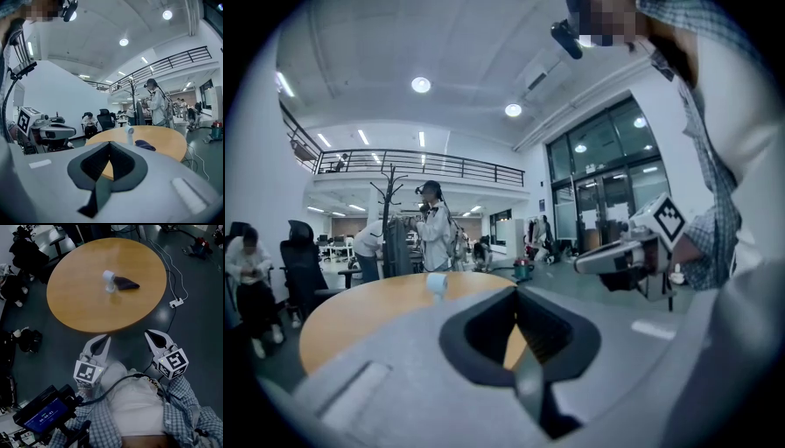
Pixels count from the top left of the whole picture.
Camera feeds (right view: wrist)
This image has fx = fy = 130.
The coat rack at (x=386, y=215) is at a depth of 93.4 centimetres.
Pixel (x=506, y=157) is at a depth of 490.1 centimetres.
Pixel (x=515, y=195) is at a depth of 466.3 centimetres.
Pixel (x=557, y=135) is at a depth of 385.7 centimetres.
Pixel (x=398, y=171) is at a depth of 285.5 centimetres.
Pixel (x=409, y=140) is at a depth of 410.6 centimetres.
